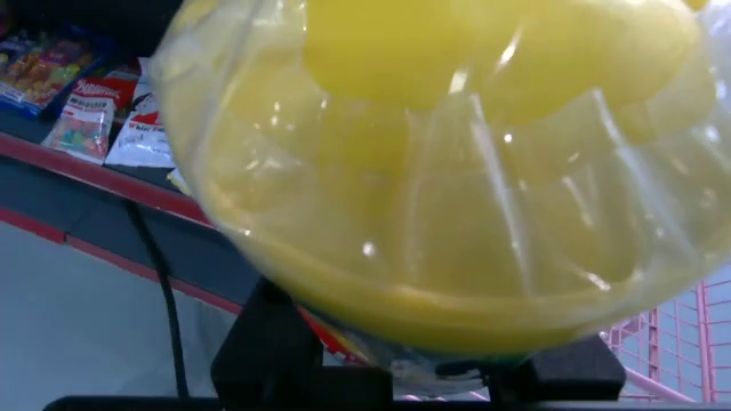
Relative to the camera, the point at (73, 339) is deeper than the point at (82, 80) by 28.1 cm.
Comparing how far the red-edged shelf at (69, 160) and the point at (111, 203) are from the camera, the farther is the point at (111, 203).
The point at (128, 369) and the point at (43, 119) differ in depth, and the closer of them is the point at (43, 119).
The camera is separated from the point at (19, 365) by 96.0 cm.
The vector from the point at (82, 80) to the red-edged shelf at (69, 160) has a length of 16.0 cm.
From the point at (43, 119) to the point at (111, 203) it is 41.6 cm.
